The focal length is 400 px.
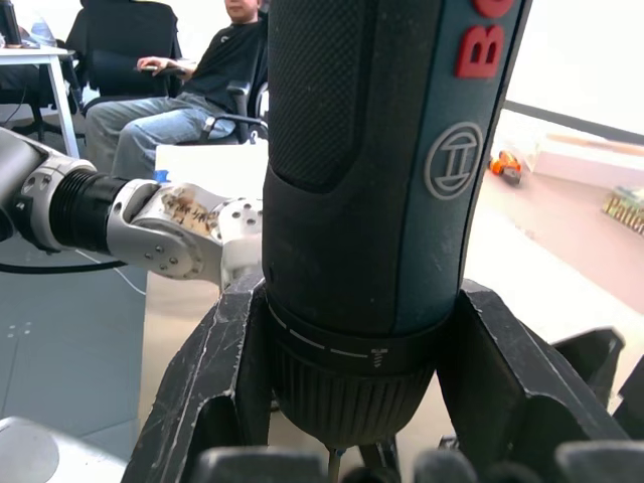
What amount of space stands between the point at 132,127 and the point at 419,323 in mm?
1520

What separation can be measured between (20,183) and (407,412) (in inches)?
11.11

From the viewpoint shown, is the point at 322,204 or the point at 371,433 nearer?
the point at 322,204

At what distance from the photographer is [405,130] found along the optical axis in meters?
0.055

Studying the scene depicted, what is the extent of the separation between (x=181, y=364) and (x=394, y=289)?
3.7cm

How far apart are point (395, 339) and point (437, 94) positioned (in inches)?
1.56

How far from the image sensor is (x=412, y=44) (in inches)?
2.03

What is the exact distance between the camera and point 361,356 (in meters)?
0.069

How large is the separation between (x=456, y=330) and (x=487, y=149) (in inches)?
1.40

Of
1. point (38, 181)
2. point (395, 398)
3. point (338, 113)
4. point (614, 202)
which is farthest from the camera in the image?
point (614, 202)

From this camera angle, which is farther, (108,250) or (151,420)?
(108,250)

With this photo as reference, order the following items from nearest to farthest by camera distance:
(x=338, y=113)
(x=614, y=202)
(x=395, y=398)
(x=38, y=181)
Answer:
(x=338, y=113) < (x=395, y=398) < (x=38, y=181) < (x=614, y=202)

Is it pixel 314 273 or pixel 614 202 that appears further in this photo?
pixel 614 202

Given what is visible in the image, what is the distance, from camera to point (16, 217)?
25.4 centimetres

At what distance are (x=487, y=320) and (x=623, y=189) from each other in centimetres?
58.7

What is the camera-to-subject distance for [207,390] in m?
0.058

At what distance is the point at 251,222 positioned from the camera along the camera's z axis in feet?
0.827

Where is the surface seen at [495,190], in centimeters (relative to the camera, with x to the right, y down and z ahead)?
(24.4, -6.9, 57.1)

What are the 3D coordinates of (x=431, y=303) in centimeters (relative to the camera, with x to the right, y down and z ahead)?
(1.8, 1.1, 6.7)

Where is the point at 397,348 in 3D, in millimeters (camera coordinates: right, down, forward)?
(12, 19, 69)

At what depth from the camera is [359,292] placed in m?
0.063

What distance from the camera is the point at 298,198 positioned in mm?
62

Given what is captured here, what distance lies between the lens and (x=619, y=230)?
0.486m
